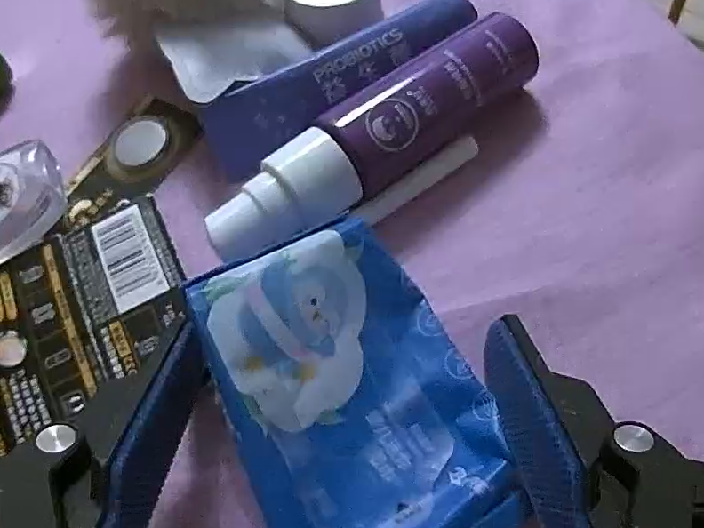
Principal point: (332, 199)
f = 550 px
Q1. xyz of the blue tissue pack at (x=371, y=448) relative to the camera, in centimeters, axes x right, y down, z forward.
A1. (0.6, 4.6, 9.4)

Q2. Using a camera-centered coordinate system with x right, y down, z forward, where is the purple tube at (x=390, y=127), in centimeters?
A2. (1.3, -1.7, 13.2)

